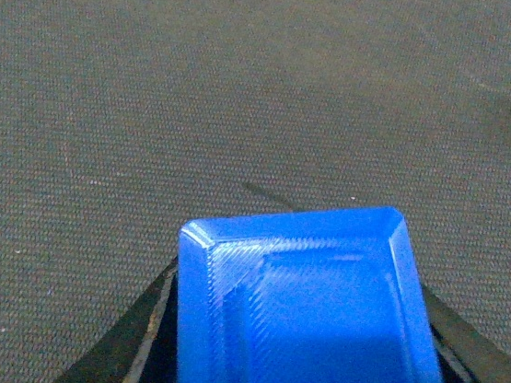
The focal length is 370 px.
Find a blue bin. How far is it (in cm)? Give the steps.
Location: (299, 302)
Edges: (179, 301), (422, 301)
Span in pixels = 422 − 179 = 243 px
Physical span ≈ 4.4 cm
Depth = focal length × physical span / span in pixels = 370 × 4.4 / 243 = 6.7 cm
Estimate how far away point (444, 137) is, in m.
0.164
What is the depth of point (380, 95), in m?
0.173
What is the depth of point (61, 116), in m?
0.161
